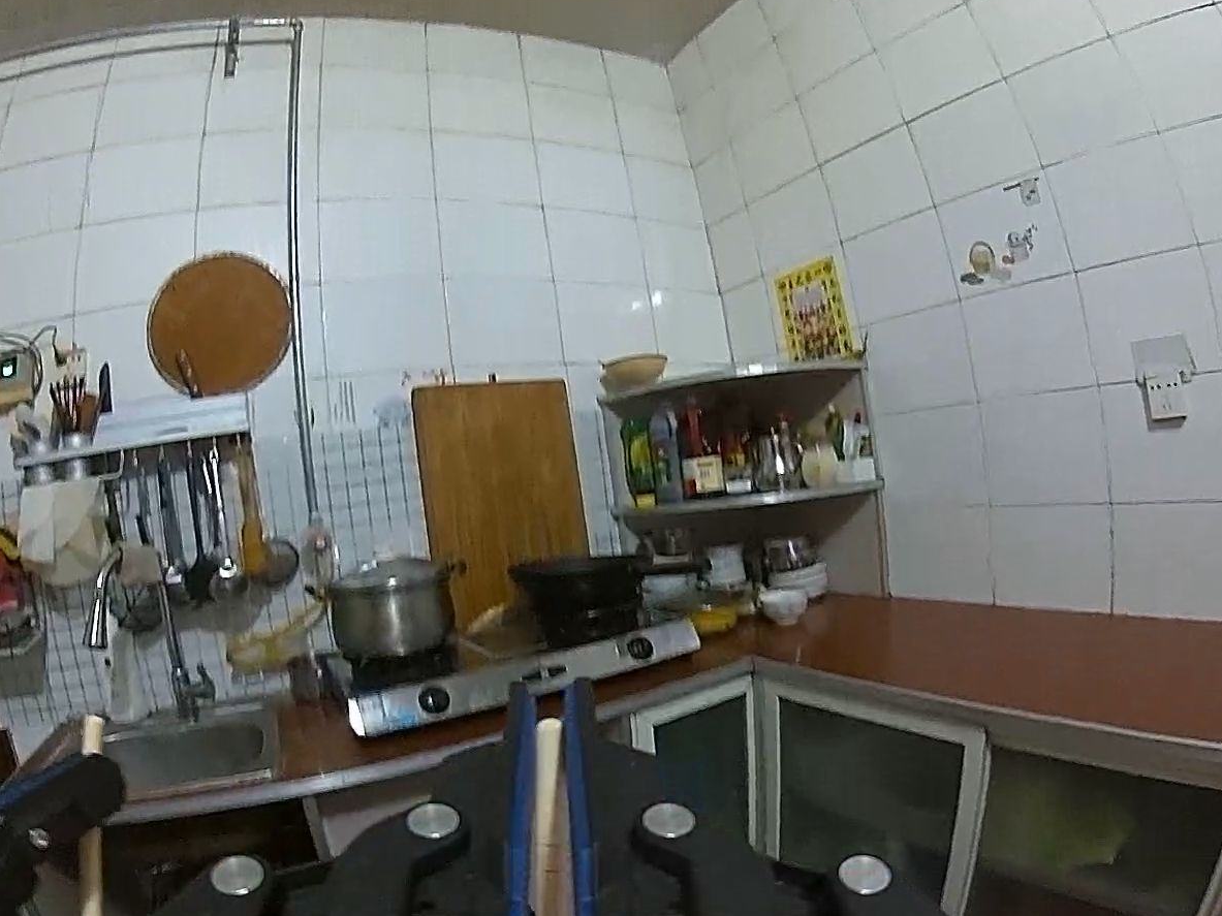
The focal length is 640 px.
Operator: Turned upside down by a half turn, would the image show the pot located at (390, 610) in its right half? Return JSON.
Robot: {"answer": "yes"}
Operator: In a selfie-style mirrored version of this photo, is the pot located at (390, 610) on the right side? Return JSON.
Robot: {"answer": "yes"}
